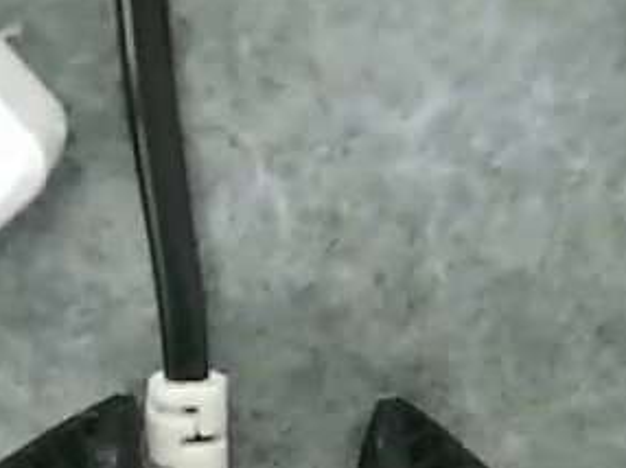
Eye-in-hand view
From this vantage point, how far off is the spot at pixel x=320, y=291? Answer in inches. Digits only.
4.5
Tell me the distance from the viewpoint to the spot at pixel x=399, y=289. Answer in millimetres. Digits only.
116
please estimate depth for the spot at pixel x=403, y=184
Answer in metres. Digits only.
0.112
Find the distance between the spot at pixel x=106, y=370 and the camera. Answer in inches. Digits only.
4.6
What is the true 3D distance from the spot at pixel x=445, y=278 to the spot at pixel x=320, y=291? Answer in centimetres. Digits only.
1.5
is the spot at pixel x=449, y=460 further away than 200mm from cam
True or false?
False
